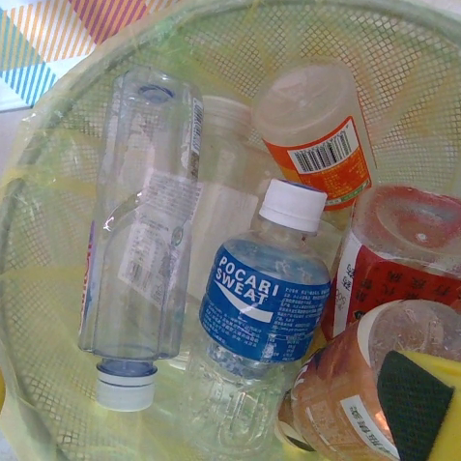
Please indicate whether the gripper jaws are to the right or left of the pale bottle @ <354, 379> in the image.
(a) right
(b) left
b

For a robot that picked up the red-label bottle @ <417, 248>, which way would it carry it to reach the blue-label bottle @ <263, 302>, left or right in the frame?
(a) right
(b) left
b

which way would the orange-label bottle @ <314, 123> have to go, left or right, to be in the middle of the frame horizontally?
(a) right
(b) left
b

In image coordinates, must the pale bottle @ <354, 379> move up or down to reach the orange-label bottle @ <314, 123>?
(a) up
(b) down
a

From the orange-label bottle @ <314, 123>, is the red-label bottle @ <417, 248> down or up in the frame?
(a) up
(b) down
b

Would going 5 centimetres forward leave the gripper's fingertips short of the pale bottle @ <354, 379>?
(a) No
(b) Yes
a

